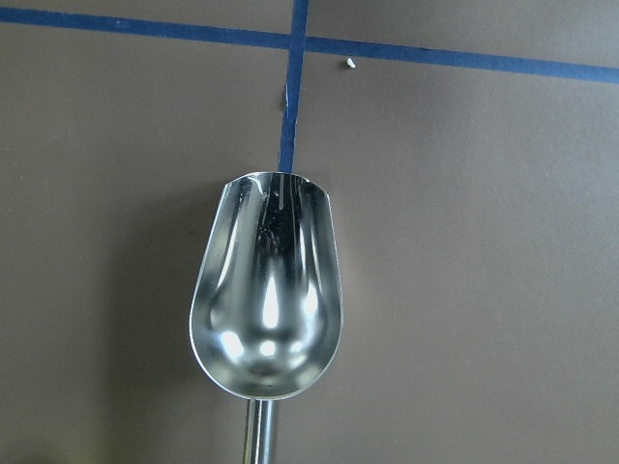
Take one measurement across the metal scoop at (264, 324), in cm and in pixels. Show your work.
Real size: about 16.2 cm
Edges: (247, 411), (294, 175)
Size in the image = sqrt((294 - 247)^2 + (411 - 175)^2) = 241 px
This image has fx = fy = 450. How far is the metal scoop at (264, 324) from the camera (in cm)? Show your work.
Distance = focal length * real size / size in the image = 450 * 16.2 / 241 = 30.2 cm
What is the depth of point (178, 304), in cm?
32.5
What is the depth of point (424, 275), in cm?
32.6
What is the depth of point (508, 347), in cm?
33.2
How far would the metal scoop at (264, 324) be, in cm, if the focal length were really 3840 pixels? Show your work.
Distance = focal length * real size / size in the image = 3840 * 16.2 / 241 = 258.1 cm
